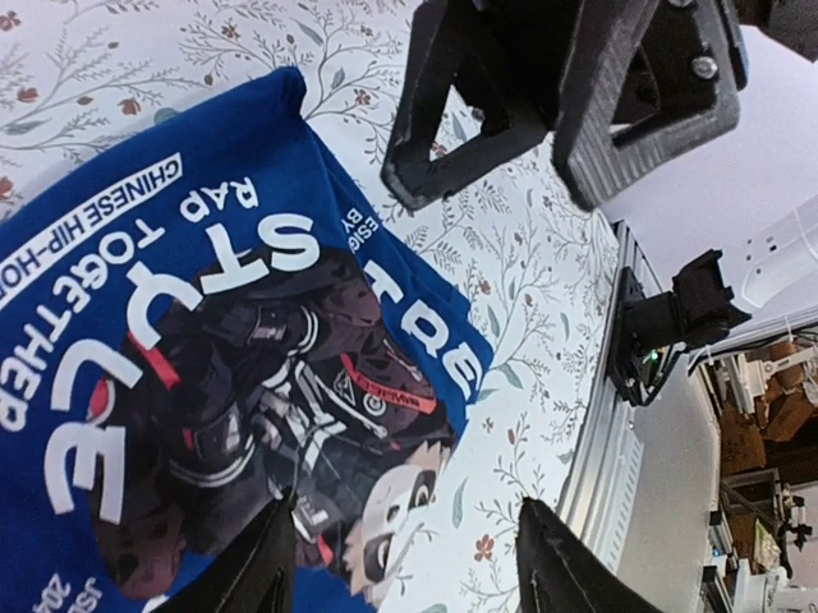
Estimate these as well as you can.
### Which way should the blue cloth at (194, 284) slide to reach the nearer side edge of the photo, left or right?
left

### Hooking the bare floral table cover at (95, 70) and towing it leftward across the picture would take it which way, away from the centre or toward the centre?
away from the centre

